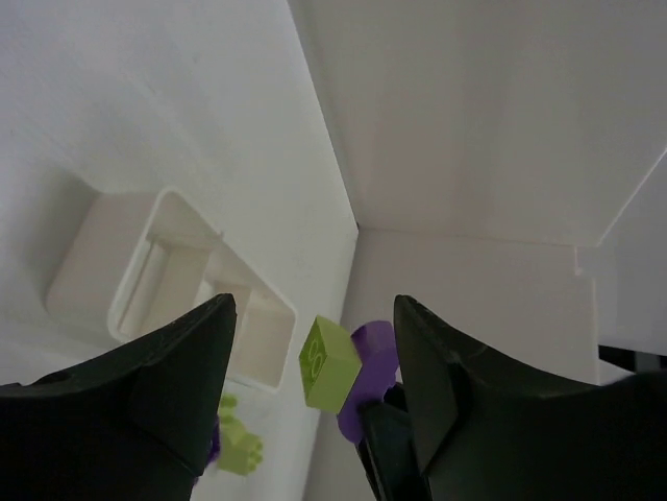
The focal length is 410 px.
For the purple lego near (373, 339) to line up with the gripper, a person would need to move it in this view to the left.
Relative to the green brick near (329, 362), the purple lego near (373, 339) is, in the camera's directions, 2.3 cm right, 0.8 cm up and 1.7 cm forward.
